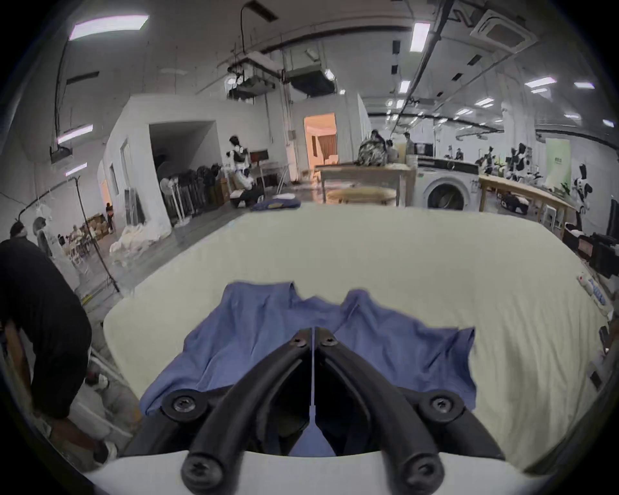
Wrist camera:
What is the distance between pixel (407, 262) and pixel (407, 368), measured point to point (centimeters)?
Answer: 31 cm
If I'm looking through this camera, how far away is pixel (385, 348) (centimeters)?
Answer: 26 cm
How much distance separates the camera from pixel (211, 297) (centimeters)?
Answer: 40 cm
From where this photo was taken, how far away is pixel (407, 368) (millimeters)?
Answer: 219 mm
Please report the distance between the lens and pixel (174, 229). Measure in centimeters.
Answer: 313 cm
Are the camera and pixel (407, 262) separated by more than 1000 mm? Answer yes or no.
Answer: No
